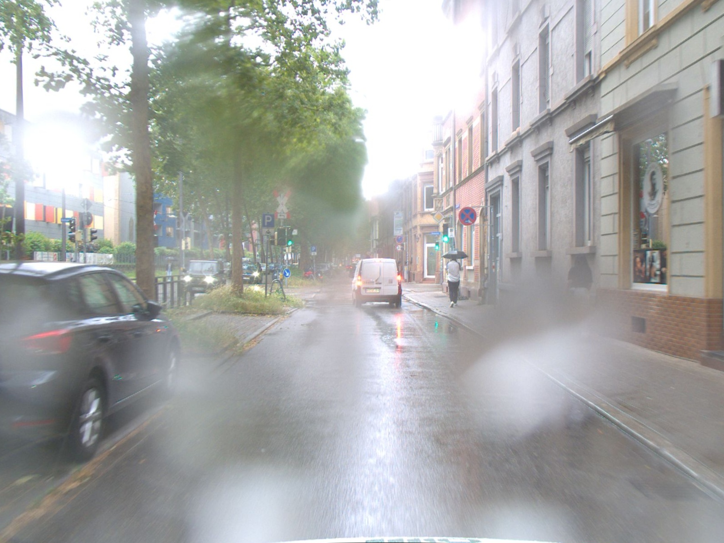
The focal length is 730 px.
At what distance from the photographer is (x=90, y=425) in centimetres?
519

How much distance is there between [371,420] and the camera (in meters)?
7.24

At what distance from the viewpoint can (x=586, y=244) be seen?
1545 centimetres

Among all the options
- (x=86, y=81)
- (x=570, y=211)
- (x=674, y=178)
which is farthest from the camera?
(x=570, y=211)

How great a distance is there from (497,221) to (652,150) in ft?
40.4

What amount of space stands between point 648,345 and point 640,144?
138 inches

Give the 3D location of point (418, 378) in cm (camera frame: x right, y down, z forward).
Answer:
(78, 140, 999)

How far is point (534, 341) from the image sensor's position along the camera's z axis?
45.8ft

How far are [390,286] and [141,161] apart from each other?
52.2ft

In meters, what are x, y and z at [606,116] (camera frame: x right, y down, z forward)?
(4.31, -2.60, 12.76)

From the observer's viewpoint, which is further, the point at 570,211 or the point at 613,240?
the point at 570,211

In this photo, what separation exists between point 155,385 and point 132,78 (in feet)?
21.6

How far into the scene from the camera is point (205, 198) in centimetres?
6970

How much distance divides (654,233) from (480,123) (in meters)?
15.5

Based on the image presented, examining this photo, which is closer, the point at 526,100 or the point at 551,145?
the point at 551,145

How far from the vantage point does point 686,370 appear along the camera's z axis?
30.4ft

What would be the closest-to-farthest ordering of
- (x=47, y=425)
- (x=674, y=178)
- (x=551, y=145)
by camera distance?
(x=47, y=425) < (x=674, y=178) < (x=551, y=145)

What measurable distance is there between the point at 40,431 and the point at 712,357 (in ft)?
26.3

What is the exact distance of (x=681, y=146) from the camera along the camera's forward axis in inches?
417

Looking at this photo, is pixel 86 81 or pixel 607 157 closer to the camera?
pixel 86 81

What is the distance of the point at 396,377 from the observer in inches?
399

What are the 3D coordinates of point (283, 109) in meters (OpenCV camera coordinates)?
(-2.17, -4.32, 20.45)

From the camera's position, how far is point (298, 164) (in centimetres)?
5554
